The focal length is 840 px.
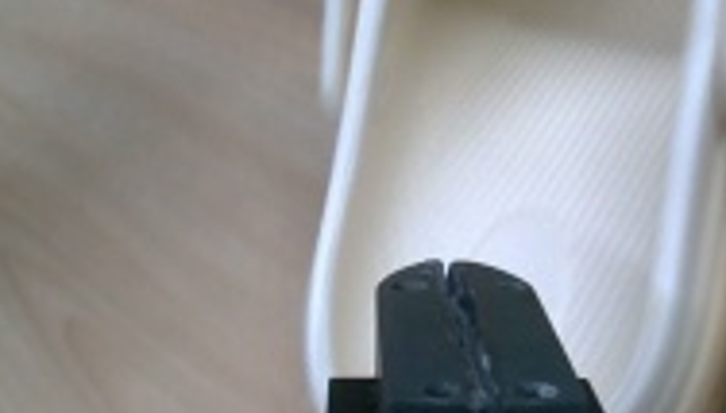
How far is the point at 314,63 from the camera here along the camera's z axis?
293 mm

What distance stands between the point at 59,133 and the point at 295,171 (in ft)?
0.359

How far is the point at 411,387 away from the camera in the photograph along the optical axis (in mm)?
79

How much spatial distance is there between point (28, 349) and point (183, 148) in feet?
0.272

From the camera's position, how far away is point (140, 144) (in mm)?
300

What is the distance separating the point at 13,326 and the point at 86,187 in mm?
55

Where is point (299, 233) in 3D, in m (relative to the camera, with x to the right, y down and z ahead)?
(-0.019, 0.008, 0.251)

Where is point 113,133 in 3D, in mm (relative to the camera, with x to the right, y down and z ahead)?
(-90, -26, 309)

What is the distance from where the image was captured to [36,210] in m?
0.299

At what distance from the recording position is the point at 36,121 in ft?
1.087

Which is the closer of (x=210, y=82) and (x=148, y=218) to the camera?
(x=148, y=218)

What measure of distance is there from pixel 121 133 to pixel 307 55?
0.239 feet

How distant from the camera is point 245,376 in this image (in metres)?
0.227

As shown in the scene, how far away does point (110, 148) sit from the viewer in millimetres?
305

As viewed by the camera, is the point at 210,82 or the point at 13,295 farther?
the point at 210,82

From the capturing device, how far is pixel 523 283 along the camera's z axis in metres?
0.102

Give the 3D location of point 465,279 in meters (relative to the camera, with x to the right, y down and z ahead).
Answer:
(0.013, 0.009, 0.103)

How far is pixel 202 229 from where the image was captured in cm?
26.5

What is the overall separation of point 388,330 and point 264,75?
0.219 meters

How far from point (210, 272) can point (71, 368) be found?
5.1cm
